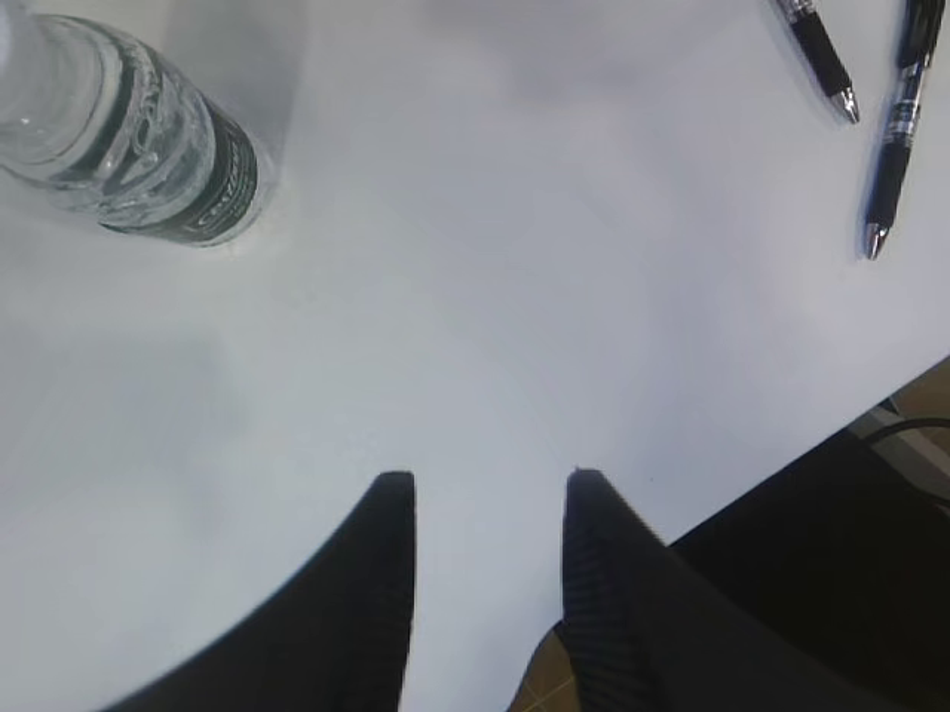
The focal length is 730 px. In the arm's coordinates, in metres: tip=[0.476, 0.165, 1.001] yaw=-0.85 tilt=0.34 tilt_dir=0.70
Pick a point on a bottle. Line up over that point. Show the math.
Bottle: at (107, 129)
Spot straight below the gripper: (479, 385)
Gap right in the picture ~ -0.109 m
Gap up in the picture ~ 0.086 m
Picture right, in the arm's axes = (cos(yaw), sin(yaw)) = (cos(-0.85), sin(-0.85)) = (0.660, -0.751)
Picture up, in the arm's axes = (-sin(yaw), cos(yaw)) = (0.751, 0.660)
Move = gap right * picture right + gap up * picture up = -0.109 * (0.660, -0.751) + 0.086 * (0.751, 0.660) = (-0.007, 0.139) m
New position = tip + move = (0.476, 0.165) + (-0.007, 0.139) = (0.469, 0.304) m
Length of the move = sqrt((-0.007)**2 + 0.139**2) = 0.139 m
Lined up already (within 0.02 m)? 0.139 >= 0.02, so no
